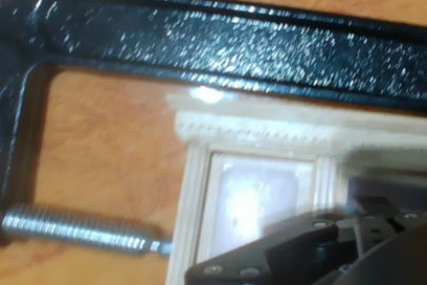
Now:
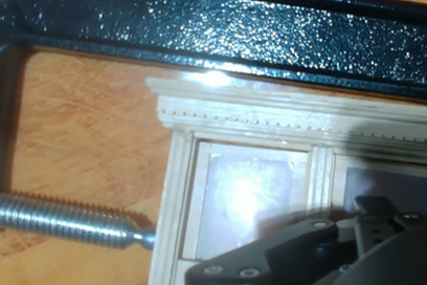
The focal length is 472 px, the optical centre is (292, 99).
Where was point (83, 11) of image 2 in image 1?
[106, 33]
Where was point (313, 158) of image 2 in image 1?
[318, 168]
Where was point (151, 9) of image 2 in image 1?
[169, 32]
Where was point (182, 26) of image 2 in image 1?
[197, 47]
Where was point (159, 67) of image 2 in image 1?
[176, 85]
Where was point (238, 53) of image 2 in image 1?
[248, 72]
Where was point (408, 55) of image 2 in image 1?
[404, 71]
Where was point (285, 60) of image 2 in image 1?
[291, 77]
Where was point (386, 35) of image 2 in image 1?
[384, 53]
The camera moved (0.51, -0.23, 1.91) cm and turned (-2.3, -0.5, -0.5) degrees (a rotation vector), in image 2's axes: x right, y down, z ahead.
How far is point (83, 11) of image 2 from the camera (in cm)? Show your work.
In image 1: (106, 33)
Lens distortion: small
Corrected for the turn = (106, 33) rotated by (2.3, 0.5, 0.5) degrees = (110, 12)
Shift in x = 110 − 83 = 27 px
Pixels from centre = 110 − 292 = -182 px
Depth = (focal length × move right − pixels from centre × move ahead) / shift = (472 × 0.51 − (-182) × 1.91) / 27 = (240.72 − (-347.62)) / 27 = 588.34 / 27 = 21.8 cm
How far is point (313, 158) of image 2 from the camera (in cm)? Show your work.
In image 1: (318, 168)
Lens distortion: small
Corrected for the turn = (318, 168) rotated by (2.3, 0.5, 0.5) degrees = (321, 149)
Shift in y = 149 − 158 = -9 px, too small to triangulate
Depth ≈ 20.9 cm
